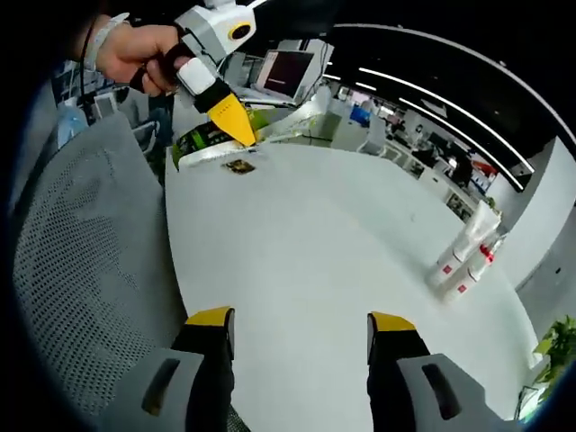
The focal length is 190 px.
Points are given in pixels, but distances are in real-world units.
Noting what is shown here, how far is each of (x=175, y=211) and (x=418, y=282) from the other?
1.418 feet

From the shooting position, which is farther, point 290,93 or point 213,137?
point 290,93

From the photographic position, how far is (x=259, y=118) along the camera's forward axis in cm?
13.8

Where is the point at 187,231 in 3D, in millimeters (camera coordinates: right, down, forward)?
(-152, 8, 225)

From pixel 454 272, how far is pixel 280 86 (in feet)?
2.81

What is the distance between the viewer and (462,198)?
5.514ft

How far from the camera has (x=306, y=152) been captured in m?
0.59

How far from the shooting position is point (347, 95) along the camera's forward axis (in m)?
4.48

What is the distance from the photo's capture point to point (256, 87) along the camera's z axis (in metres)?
0.74

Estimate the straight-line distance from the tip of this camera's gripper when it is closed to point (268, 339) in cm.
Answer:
7.9

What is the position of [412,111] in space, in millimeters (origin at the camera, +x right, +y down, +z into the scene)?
(3303, -3366, 4114)

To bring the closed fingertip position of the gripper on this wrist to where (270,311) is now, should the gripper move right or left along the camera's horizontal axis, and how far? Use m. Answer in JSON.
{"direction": "left", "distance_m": 0.043}

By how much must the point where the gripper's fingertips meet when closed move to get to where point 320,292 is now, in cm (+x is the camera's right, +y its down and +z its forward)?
(1.4, 2.7, 9.7)

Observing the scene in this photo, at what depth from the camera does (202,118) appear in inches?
51.46

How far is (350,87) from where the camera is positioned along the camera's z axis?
441.0 cm

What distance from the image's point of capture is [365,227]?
14.39 inches

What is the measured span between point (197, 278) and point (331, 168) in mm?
478

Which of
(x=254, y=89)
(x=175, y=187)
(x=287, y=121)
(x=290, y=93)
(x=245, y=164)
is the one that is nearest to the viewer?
(x=287, y=121)

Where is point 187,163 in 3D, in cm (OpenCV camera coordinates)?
(-9.3, -5.1, 13.1)

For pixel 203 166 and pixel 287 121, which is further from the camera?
pixel 203 166

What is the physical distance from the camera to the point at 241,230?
259mm

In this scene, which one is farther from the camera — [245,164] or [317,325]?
[245,164]

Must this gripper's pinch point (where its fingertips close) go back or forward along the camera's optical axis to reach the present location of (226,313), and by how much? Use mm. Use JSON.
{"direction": "back", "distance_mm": 35}

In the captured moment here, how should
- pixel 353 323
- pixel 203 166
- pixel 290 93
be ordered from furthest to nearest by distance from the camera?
1. pixel 290 93
2. pixel 203 166
3. pixel 353 323

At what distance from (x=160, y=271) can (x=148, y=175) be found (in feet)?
0.61

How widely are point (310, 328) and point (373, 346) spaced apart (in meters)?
0.12

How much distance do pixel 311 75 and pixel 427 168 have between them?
1973mm
